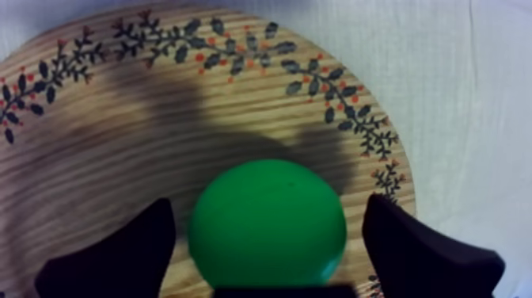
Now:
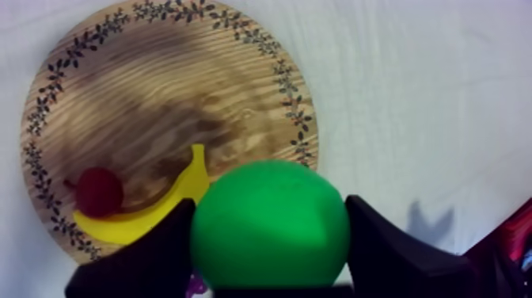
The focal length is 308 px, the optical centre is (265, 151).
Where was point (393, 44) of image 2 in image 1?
[517, 131]
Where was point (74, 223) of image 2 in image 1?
out of view
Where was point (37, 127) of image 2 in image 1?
out of view
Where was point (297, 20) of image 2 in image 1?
[425, 88]
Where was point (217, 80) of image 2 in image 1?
hidden
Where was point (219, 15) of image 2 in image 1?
[304, 68]
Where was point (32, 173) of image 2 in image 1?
out of view
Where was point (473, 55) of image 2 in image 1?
out of view
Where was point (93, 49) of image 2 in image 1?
[39, 115]
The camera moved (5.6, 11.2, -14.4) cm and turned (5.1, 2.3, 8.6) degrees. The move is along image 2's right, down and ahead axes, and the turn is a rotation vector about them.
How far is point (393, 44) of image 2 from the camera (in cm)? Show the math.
In image 1: (517, 131)
Lens distortion: too large to triangulate
Depth by eye ~ 37.7 cm
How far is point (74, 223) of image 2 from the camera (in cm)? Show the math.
In image 1: out of view, so can't triangulate
Depth by eye ~ 27.9 cm
